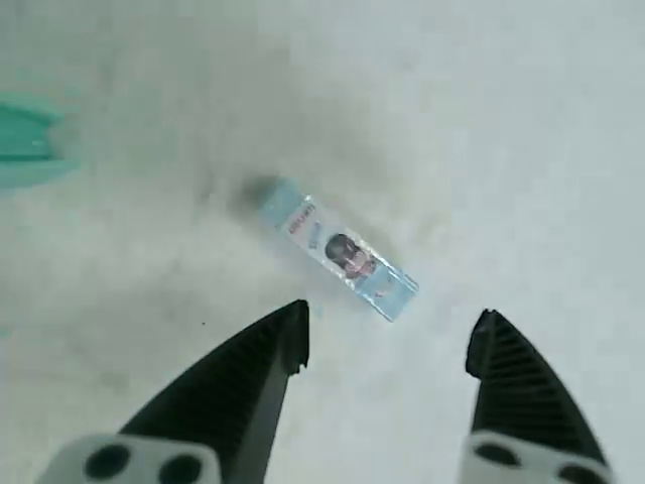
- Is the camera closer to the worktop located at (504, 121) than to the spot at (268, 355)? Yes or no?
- No
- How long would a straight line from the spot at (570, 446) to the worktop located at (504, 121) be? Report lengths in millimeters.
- 125 mm
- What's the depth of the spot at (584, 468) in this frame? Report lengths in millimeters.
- 76 mm
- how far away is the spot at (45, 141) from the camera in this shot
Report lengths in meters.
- 0.150 m
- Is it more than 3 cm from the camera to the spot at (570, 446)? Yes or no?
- Yes
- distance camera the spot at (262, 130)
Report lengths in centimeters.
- 15.8 cm
